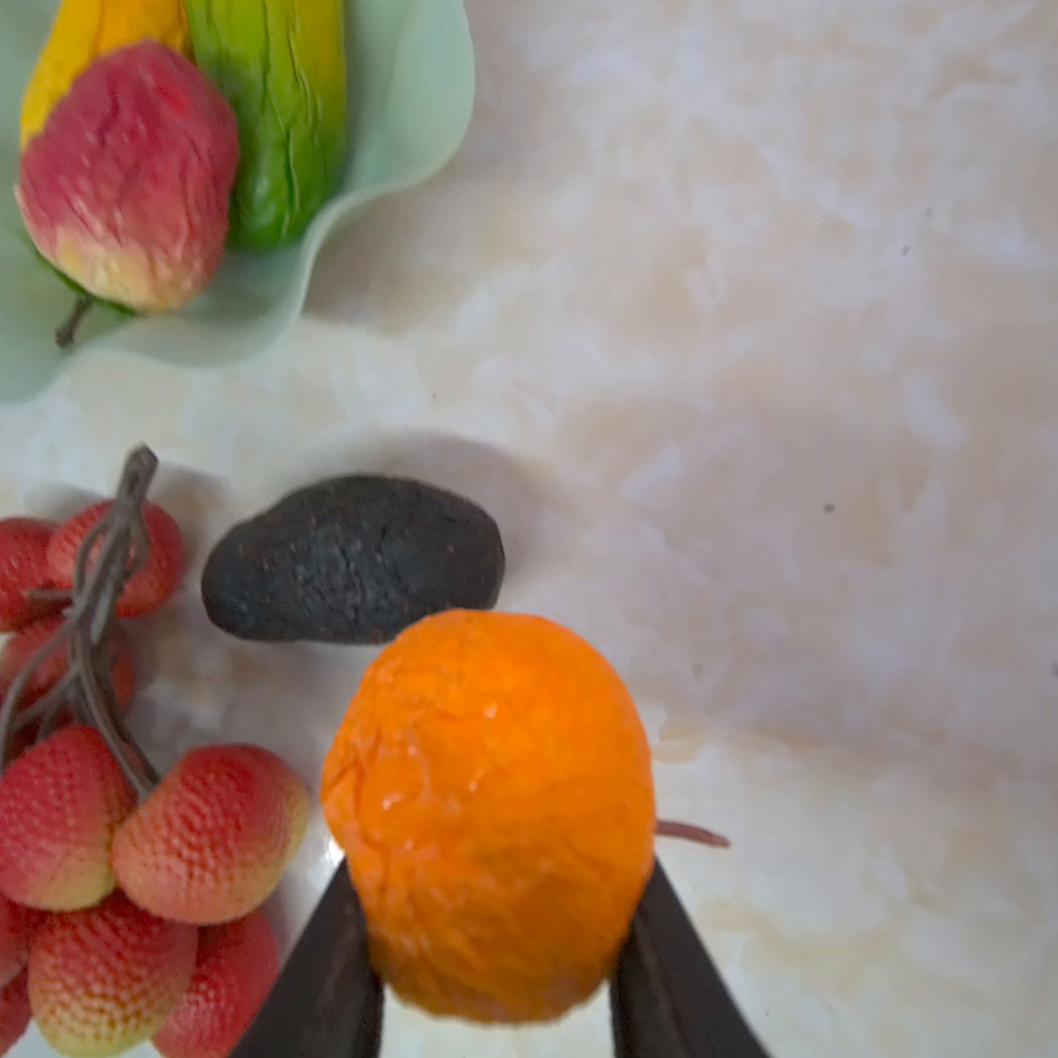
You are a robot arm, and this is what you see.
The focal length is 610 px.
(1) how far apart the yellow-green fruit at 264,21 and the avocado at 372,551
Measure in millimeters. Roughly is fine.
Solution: Approx. 155 mm
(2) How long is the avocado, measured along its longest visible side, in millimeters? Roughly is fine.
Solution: Approx. 88 mm
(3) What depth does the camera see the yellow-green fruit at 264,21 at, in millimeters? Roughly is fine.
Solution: Approx. 184 mm
